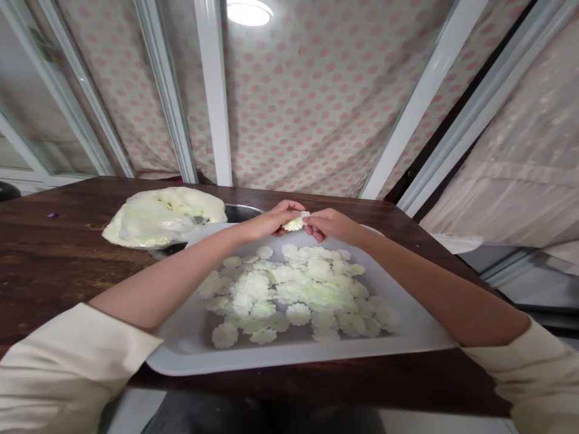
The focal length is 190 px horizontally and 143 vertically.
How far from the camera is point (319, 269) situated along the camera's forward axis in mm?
343

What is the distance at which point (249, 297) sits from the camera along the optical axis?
28.5cm

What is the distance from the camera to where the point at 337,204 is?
71.2 centimetres

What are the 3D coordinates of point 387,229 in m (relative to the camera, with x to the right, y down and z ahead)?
(0.283, 0.049, 0.554)

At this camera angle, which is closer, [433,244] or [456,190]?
[433,244]

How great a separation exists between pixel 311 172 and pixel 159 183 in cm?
65.5

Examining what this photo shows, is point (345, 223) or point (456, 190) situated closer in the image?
point (345, 223)

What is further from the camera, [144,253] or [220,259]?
[144,253]

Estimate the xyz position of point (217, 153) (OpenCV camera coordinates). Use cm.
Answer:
(-25.7, -30.3, 66.5)

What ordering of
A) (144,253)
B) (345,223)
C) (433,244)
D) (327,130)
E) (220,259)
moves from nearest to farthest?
(220,259), (345,223), (144,253), (433,244), (327,130)

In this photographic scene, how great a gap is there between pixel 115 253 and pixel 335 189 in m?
0.777

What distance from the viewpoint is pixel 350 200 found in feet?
2.519

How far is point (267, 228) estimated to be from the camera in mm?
267

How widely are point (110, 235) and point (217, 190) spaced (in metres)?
0.469

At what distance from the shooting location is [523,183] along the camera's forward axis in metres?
0.691

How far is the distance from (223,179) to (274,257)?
526 millimetres

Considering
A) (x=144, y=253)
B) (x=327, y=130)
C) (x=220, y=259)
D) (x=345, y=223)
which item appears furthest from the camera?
(x=327, y=130)

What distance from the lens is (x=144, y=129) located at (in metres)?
0.665

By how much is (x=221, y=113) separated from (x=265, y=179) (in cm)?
33.7

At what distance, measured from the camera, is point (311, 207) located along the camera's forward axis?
676 mm

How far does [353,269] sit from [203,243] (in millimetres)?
289

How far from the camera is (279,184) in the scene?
0.840m

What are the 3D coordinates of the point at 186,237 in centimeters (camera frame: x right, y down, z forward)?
(-20.8, 5.5, 37.7)
